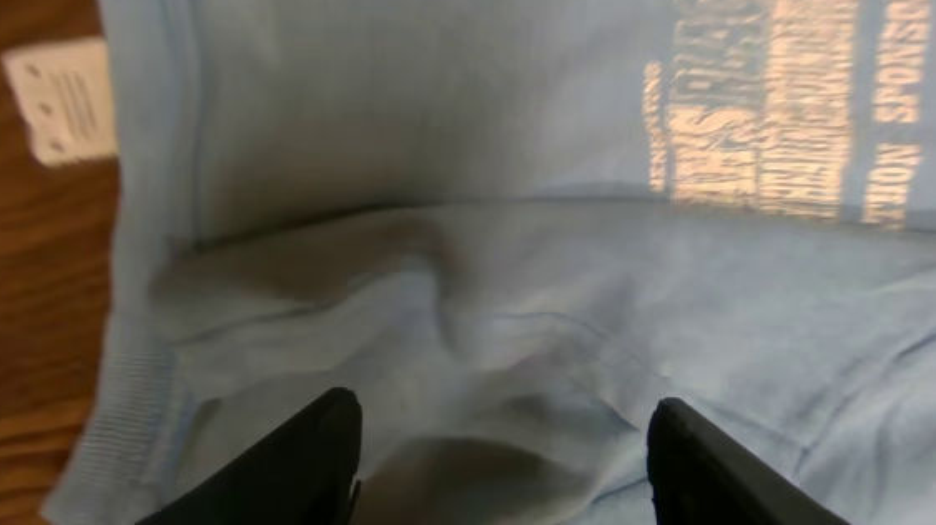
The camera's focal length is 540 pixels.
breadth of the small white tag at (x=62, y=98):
0.02m
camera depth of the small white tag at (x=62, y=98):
0.13m
